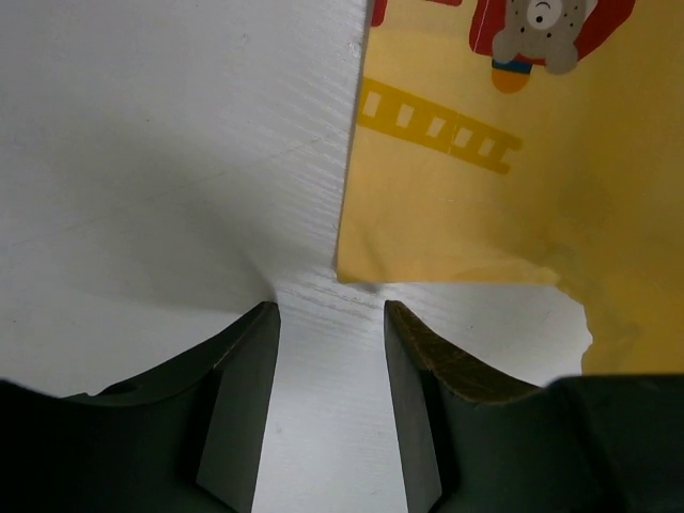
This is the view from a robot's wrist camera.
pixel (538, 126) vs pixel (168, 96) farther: pixel (538, 126)
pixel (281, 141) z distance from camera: 12.2 centimetres
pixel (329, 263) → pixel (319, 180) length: 3.0 centimetres
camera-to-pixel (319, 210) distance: 13.5 centimetres
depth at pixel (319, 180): 13.0 centimetres
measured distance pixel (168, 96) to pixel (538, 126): 11.3 centimetres
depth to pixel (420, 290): 15.8 centimetres
